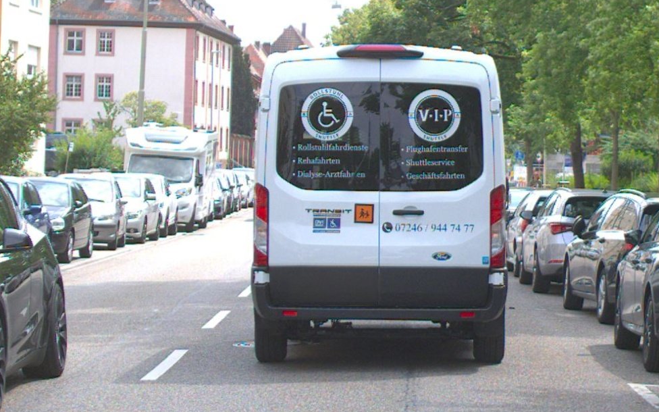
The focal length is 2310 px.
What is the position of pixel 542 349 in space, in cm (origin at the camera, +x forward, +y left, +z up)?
(2022, -186, -125)

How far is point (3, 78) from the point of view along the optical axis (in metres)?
72.1

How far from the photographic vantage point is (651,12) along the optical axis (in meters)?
55.3

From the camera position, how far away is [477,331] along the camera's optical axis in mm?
17933

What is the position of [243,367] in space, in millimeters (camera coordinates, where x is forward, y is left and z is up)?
(18385, 681, -1267)

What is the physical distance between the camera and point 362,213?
1718 cm

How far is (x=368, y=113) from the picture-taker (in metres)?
17.1

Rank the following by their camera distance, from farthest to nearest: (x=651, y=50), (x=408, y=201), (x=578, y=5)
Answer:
(x=578, y=5) → (x=651, y=50) → (x=408, y=201)

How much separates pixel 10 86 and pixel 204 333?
2000 inches

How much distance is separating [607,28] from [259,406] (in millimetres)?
44458

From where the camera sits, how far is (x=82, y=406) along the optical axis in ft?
50.1

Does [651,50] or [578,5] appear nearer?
[651,50]

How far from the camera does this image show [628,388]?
16922mm

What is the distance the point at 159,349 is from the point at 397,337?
2773mm

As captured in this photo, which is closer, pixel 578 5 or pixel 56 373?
pixel 56 373

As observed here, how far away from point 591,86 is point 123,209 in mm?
16447

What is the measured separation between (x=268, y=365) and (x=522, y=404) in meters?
3.61

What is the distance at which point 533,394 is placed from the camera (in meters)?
16.1

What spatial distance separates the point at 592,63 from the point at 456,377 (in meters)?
42.0

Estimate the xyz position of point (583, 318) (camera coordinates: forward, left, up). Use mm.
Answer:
(25314, -2783, -1224)

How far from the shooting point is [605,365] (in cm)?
1889

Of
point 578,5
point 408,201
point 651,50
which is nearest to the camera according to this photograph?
point 408,201

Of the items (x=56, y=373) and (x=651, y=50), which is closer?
(x=56, y=373)
